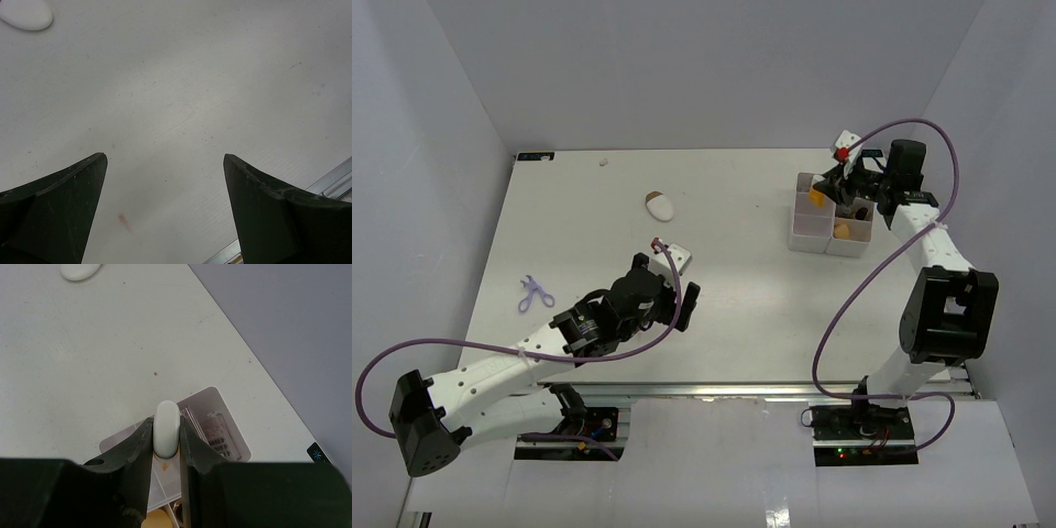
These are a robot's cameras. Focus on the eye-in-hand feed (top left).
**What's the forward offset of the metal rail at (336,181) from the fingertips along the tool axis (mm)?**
About 60 millimeters.

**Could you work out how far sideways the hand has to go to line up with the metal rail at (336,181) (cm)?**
From here, 23.7 centimeters to the right.

